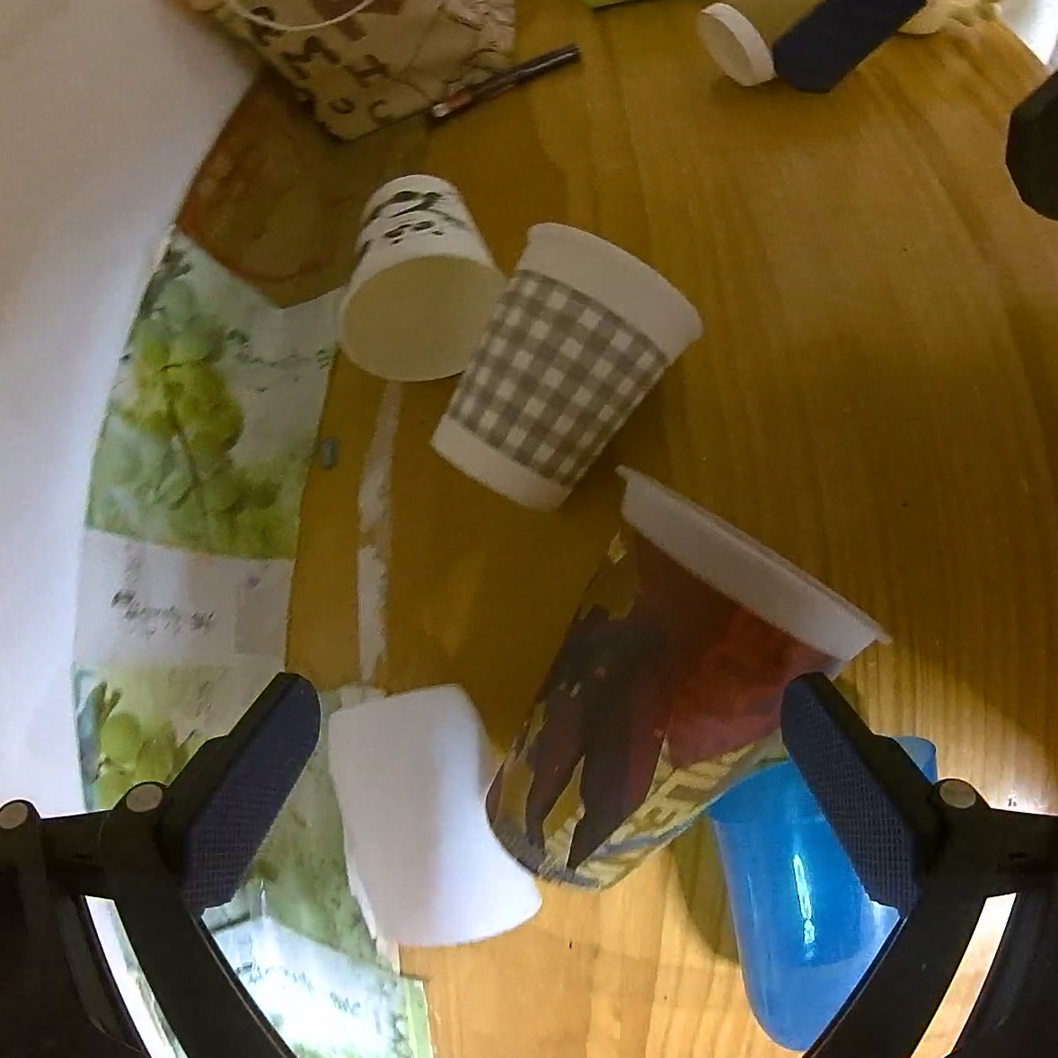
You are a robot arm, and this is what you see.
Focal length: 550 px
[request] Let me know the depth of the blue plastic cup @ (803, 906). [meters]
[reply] 0.11 m
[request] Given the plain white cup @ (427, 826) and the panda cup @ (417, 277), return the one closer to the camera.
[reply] the plain white cup
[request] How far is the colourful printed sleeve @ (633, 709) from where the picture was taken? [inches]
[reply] 5 in
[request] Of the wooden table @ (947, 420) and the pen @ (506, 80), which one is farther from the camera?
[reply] the pen
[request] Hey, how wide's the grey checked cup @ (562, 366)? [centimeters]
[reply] 6 cm
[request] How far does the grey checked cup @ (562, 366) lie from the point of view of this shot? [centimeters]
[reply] 16 cm
